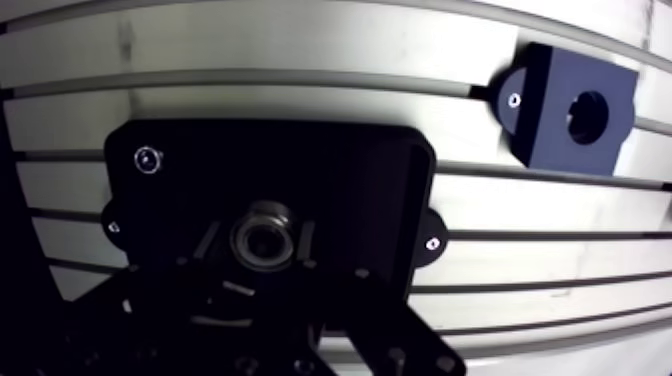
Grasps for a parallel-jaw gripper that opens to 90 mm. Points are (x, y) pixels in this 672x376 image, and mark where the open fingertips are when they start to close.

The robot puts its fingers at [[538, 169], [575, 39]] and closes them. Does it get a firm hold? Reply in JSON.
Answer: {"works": true}

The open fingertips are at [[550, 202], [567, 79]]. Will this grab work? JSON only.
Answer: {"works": false, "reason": "finger_hits_object"}

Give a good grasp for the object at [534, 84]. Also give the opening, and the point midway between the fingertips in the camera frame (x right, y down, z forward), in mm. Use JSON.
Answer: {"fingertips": [[512, 166], [537, 30]], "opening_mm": 88, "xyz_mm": [118, -59, 206]}

